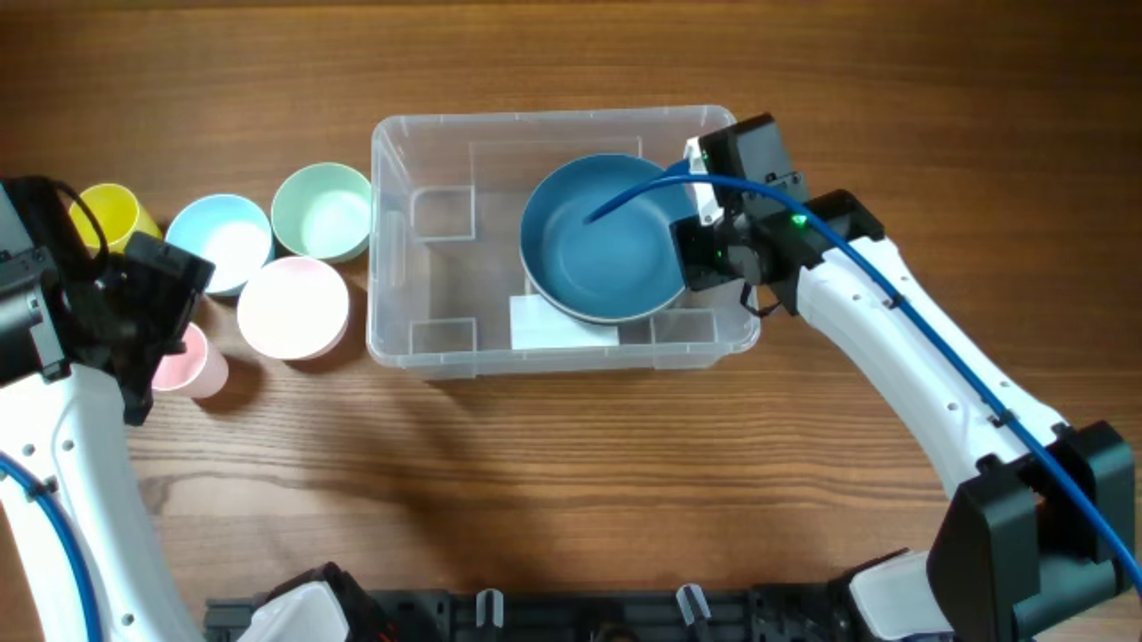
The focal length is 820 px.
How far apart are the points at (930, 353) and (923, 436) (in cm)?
4.9
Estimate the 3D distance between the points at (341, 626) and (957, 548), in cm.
47.8
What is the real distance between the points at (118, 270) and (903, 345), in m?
0.55
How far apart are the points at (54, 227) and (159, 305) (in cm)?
11.2
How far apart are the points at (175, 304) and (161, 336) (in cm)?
2.6
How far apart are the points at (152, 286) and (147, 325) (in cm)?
4.6
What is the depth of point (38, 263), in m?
0.48
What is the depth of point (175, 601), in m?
0.42
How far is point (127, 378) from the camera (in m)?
0.61
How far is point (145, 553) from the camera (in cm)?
42.1
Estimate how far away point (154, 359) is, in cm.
60.9
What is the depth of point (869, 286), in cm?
52.1
